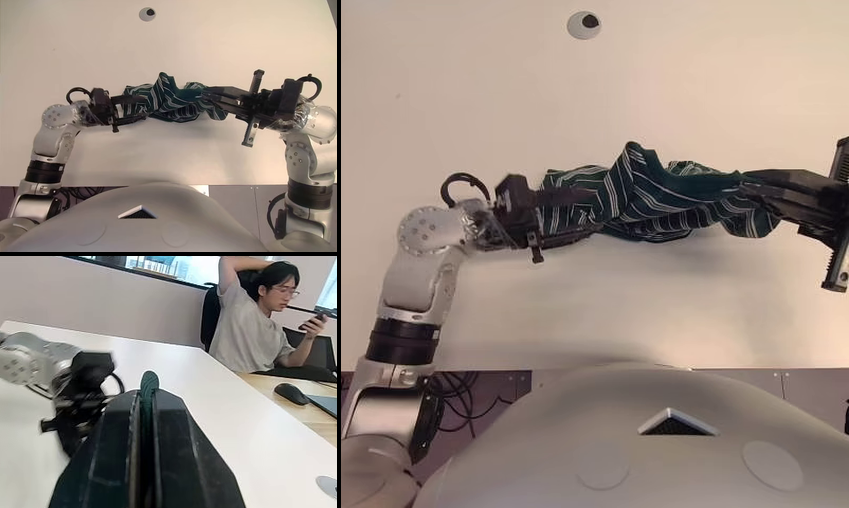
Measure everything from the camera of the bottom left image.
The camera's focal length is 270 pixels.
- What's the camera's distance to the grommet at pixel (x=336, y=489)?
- About 0.463 meters from the camera.
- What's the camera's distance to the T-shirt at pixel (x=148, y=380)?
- About 0.101 meters from the camera.
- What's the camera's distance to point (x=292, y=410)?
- About 0.781 meters from the camera.
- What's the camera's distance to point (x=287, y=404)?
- About 0.839 meters from the camera.
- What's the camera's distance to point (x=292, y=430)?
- About 0.645 meters from the camera.
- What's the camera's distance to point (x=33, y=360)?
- About 0.327 meters from the camera.
